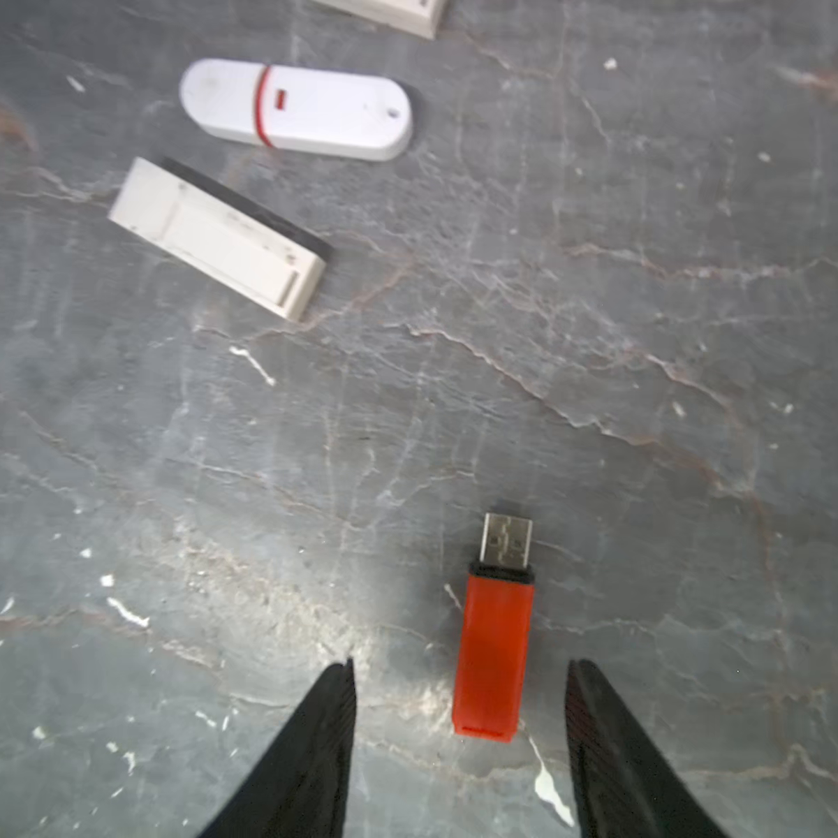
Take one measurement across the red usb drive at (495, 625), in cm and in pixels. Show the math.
Real size ~ 1.7 cm
Edges: (463, 622), (529, 630)
Size in pixels = sqrt((529 - 463)**2 + (630 - 622)**2) = 66 px
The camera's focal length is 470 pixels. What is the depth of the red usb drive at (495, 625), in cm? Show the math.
Depth = focal length * real size / size in pixels = 470 * 1.7 / 66 = 12.1 cm
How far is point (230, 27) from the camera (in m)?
0.132
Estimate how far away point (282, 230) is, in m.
0.130
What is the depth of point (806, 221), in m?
0.123
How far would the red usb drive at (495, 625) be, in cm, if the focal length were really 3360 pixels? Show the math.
Depth = focal length * real size / size in pixels = 3360 * 1.7 / 66 = 86.5 cm
